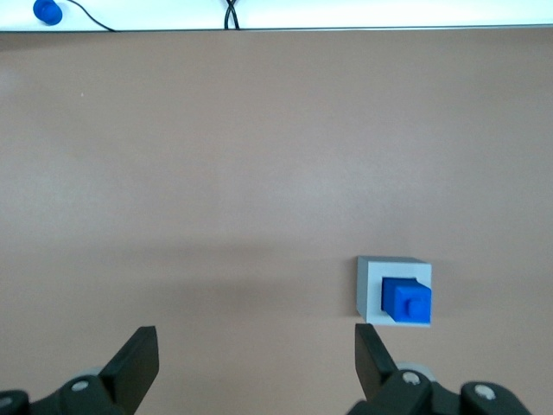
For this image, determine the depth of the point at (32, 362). roughly 22.8 inches
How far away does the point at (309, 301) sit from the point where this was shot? roughly 22.3 inches
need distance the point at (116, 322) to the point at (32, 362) roughly 6.5 inches
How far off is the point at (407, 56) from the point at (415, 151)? roughly 6.5 inches
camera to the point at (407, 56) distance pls roughly 22.3 inches
